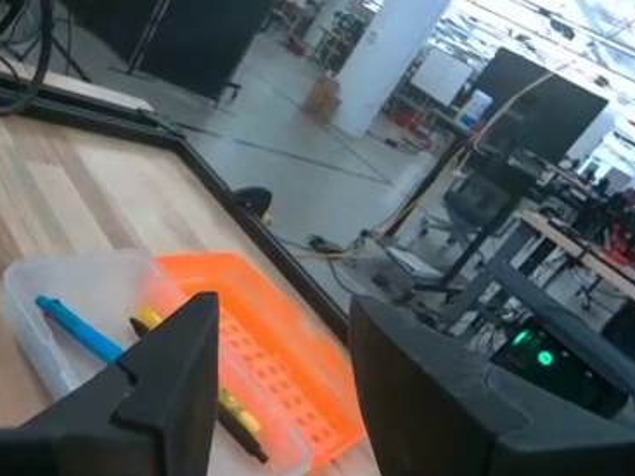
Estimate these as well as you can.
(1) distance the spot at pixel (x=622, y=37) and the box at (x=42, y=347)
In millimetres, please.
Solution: 5064 mm
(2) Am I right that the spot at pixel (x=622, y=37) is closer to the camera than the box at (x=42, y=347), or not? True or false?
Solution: False
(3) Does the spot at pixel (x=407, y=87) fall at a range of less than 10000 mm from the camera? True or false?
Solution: True
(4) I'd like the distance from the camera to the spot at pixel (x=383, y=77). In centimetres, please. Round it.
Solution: 533 cm
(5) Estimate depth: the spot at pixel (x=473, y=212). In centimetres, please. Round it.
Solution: 365 cm
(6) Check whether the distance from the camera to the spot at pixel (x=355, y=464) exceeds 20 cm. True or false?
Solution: True
